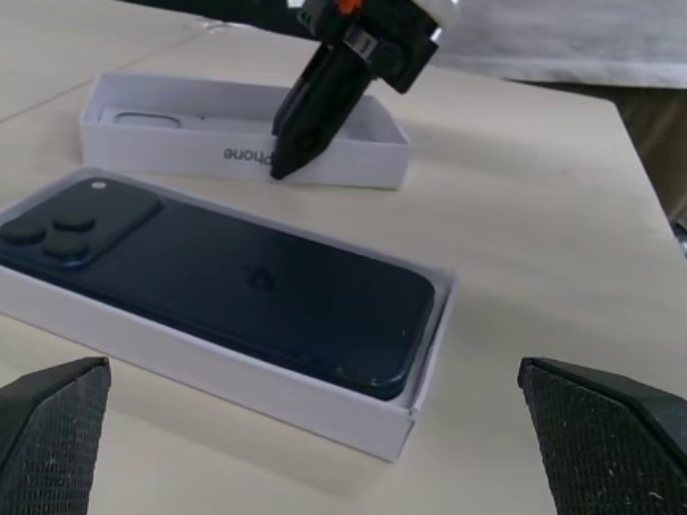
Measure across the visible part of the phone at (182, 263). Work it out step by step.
Real span ≈ 15.2 cm
Edges: (27, 212), (420, 343)
Apparent span = √((420 - 27)² + (343 - 212)²) = 414 px
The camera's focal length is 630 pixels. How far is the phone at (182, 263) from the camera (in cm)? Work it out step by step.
Depth = focal length × real span / apparent span = 630 × 15.2 / 414 = 23.1 cm
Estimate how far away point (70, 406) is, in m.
0.087
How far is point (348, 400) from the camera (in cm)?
18.4
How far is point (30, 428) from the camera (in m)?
0.072
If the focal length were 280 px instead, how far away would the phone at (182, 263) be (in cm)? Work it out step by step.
Depth = focal length × real span / apparent span = 280 × 15.2 / 414 = 10.3 cm
